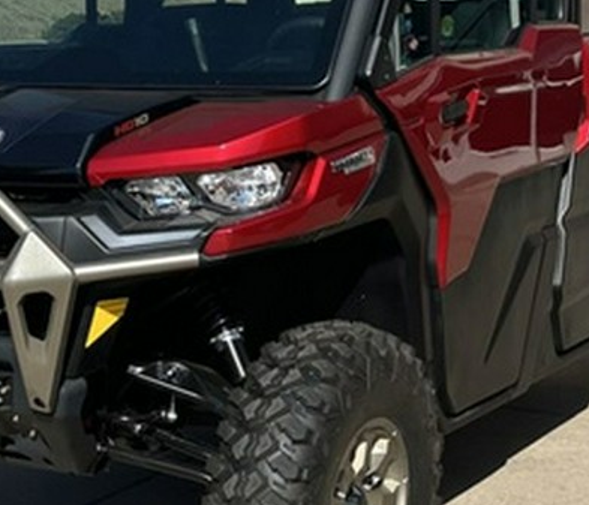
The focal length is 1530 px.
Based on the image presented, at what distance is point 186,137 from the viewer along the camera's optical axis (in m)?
3.58

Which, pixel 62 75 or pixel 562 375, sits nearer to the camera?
pixel 62 75

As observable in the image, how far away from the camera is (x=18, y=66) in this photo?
4283 millimetres

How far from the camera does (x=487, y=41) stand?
4506 mm

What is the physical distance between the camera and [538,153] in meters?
4.66

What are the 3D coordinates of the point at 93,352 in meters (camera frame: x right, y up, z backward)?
(-0.48, -0.24, -3.67)

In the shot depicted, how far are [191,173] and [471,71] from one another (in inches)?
42.9

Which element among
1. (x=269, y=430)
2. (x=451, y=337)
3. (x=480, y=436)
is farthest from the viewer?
(x=480, y=436)

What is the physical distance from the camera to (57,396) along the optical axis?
365 centimetres

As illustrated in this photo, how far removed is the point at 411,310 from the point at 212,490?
0.81 metres

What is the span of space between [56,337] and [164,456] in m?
0.60

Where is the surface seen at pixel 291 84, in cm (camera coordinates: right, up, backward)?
(-1, 43, -388)

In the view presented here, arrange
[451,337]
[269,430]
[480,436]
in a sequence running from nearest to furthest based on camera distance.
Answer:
[269,430] < [451,337] < [480,436]

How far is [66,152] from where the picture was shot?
357 centimetres

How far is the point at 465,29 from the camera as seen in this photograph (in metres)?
4.39

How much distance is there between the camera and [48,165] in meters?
3.57

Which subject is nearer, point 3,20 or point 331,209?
point 331,209

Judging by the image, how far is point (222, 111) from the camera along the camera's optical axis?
12.2 feet

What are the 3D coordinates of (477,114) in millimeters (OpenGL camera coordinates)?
(509, 385, -4290)

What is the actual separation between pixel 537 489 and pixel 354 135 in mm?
2081

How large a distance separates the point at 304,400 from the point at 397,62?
0.97 meters

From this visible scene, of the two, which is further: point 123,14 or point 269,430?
point 123,14

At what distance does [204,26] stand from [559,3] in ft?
4.15
